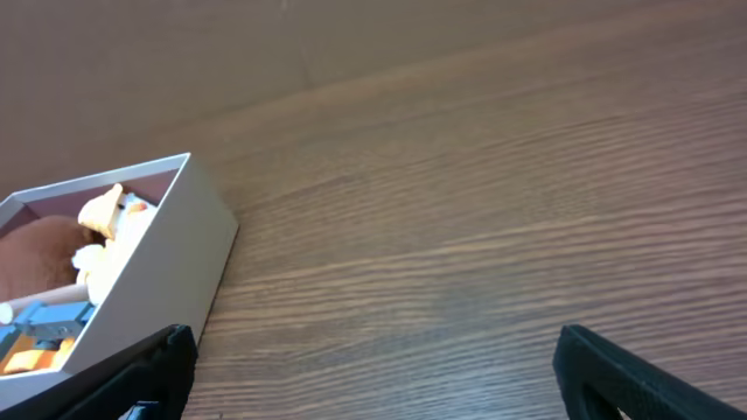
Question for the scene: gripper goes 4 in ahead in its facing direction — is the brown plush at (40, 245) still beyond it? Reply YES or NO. YES.
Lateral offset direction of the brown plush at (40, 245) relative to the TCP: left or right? left
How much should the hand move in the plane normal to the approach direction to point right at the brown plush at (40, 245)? Left by 10.5 in, down by 3.2 in.
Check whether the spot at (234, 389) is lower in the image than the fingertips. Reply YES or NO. YES.
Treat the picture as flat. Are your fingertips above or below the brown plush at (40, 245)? Below.
